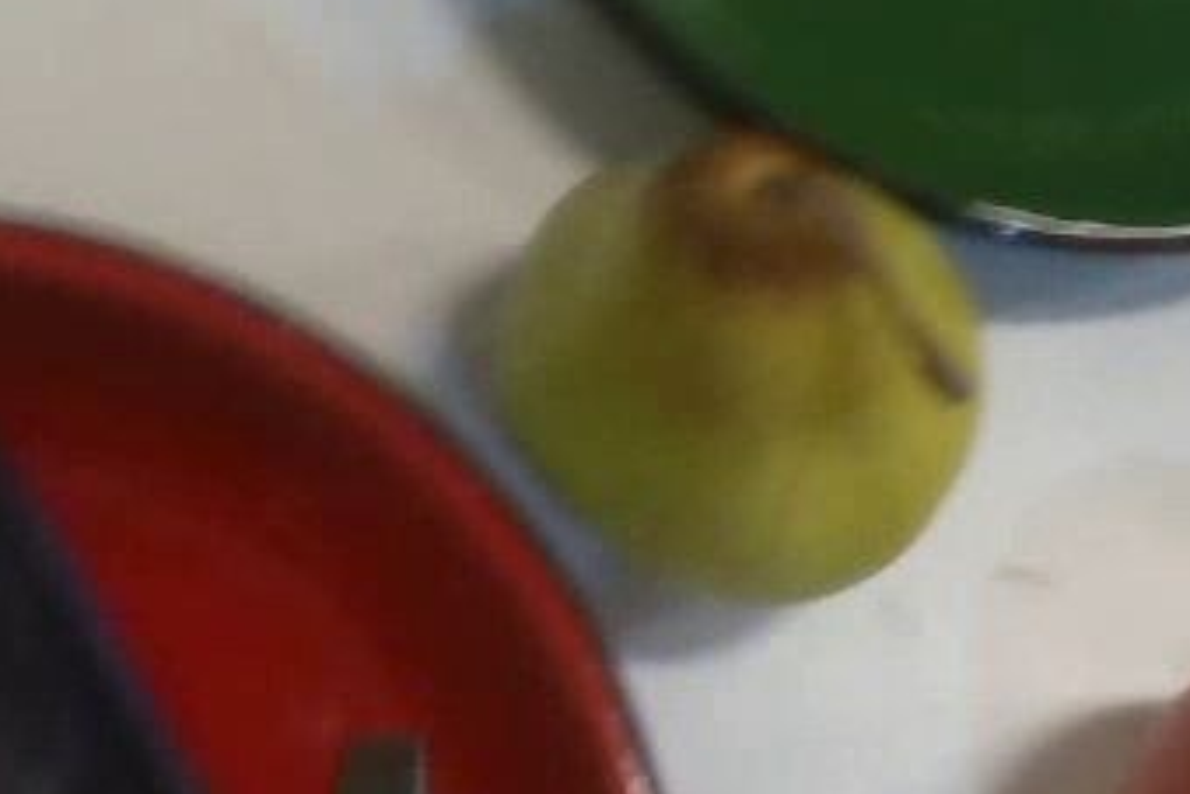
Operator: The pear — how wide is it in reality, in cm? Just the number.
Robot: 7.6
